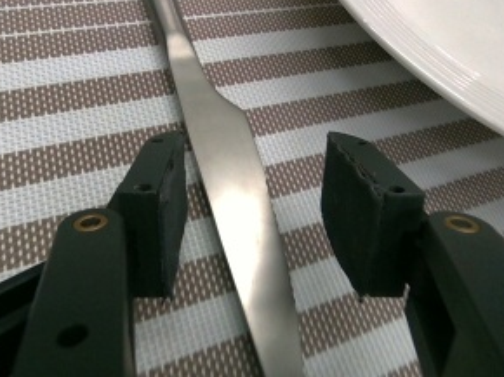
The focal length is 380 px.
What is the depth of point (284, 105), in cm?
13.8
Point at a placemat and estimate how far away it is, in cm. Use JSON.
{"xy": [42, 99], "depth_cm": 12.0}
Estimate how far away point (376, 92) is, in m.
0.149
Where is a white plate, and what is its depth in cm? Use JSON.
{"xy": [485, 23], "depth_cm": 17.3}
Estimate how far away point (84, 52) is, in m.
0.131
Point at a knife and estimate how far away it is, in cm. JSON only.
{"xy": [216, 124], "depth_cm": 12.4}
